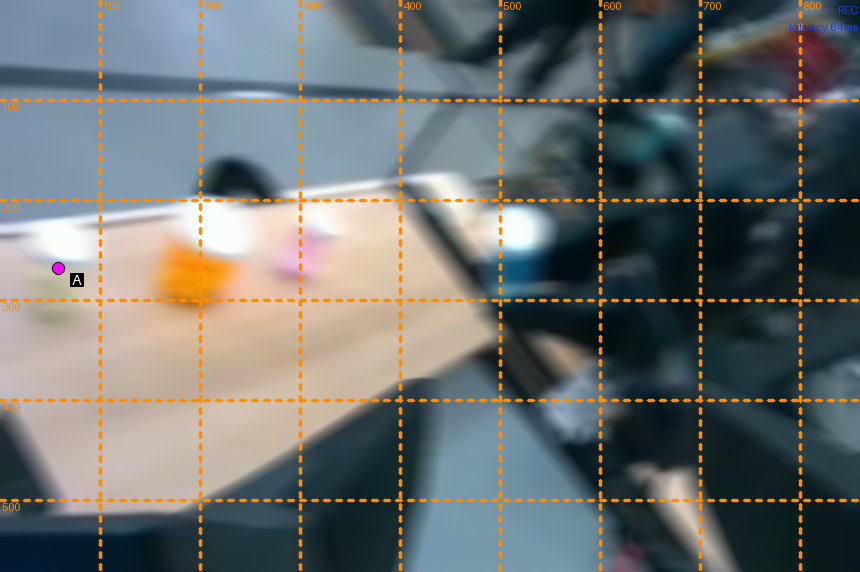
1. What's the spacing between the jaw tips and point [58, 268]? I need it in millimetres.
293 mm
